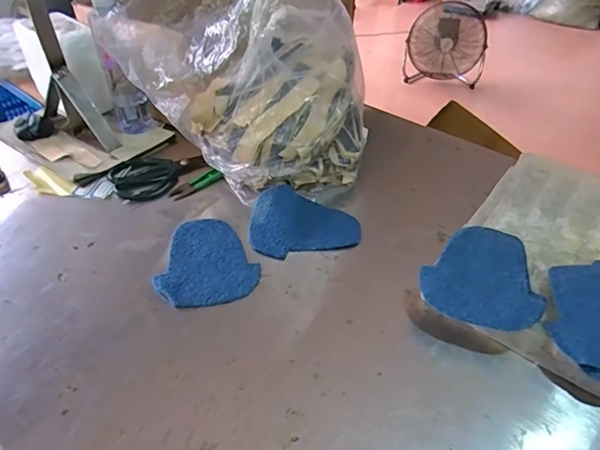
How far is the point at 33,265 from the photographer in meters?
0.608

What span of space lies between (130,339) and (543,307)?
1.486 ft

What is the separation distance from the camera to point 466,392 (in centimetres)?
46.6

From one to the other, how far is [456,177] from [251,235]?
1.191ft

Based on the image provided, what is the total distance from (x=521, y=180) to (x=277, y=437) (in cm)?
53.5

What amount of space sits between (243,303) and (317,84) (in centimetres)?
35.4

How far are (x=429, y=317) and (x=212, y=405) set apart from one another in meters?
0.262

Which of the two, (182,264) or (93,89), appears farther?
(93,89)

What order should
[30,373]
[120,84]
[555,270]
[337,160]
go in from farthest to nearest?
[120,84], [337,160], [555,270], [30,373]

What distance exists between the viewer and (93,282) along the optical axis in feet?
1.925

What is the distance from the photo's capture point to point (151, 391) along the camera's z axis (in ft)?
1.534

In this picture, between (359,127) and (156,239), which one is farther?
(359,127)

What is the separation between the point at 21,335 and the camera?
52.2 cm

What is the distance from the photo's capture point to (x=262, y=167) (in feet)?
2.289

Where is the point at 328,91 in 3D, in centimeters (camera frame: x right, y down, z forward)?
(4.3, -20.6, 71.4)

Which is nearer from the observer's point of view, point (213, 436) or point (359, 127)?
point (213, 436)

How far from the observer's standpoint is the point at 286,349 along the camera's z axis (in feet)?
1.640

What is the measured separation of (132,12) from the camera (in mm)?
695

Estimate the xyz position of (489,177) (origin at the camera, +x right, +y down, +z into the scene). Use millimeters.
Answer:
(313, -79, 764)

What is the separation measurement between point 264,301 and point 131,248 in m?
0.216

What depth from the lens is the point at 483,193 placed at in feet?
2.392

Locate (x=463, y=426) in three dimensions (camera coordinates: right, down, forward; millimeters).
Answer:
(155, 191, 439)

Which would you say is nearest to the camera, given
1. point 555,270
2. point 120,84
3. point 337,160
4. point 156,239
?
point 555,270
